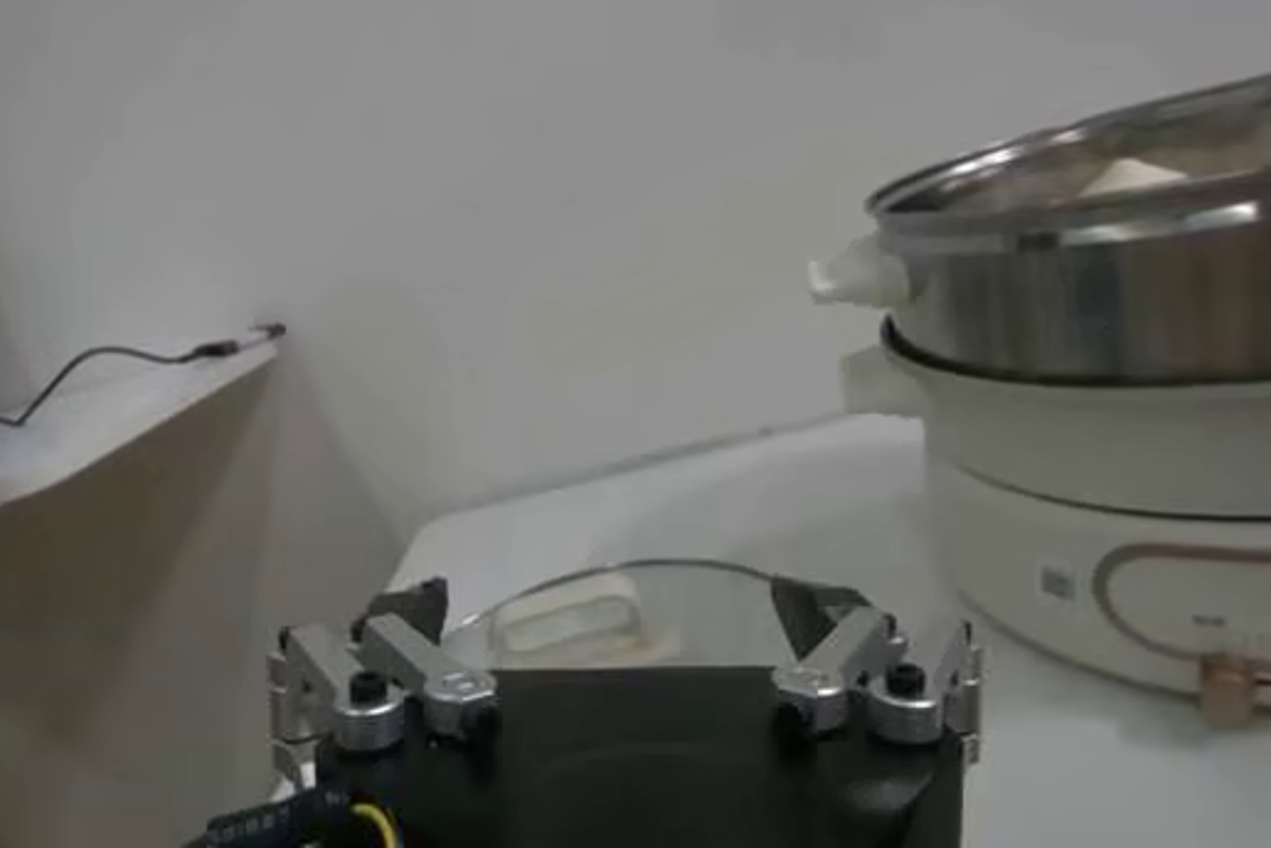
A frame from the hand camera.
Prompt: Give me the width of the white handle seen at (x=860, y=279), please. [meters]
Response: 0.048

